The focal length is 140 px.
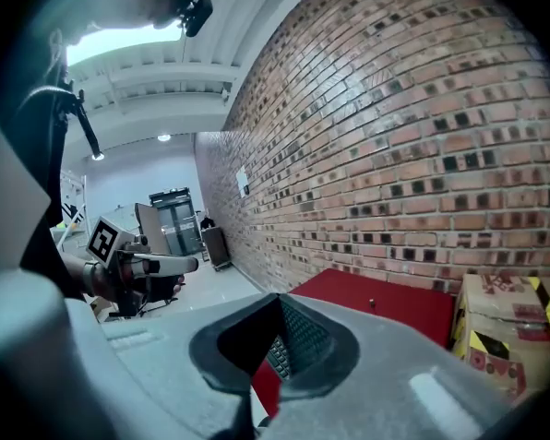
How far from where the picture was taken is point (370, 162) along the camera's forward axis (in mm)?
457

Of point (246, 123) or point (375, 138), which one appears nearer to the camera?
point (375, 138)

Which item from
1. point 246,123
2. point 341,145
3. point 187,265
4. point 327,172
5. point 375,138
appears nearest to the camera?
point 187,265

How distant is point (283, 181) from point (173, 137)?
19.209 ft

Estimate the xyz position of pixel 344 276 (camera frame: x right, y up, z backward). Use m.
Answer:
(0.351, -0.283, -0.625)

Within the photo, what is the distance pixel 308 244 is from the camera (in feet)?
2.871

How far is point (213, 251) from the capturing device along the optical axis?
3.190 metres

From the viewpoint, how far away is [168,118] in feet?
4.169

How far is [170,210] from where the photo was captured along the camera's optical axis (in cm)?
439.5

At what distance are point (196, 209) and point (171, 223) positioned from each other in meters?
1.054

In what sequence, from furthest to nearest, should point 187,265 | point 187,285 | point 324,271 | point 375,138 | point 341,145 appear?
point 187,285 → point 324,271 → point 341,145 → point 375,138 → point 187,265

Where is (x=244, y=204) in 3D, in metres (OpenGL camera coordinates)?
(-0.381, 0.194, -1.693)

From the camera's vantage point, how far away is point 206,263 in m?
3.984

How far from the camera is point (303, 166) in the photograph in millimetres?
761

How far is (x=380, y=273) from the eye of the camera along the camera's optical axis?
1.642ft

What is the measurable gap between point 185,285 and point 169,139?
512.8 centimetres

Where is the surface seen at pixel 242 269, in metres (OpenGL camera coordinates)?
(-0.663, -0.998, -2.665)

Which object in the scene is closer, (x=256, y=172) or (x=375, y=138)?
(x=375, y=138)

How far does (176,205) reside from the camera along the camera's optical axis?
4.500 m

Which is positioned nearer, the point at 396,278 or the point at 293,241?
the point at 396,278

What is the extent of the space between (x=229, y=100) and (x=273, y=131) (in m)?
1.184

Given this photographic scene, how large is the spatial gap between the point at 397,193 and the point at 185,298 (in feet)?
10.087

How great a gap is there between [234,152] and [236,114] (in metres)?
0.439
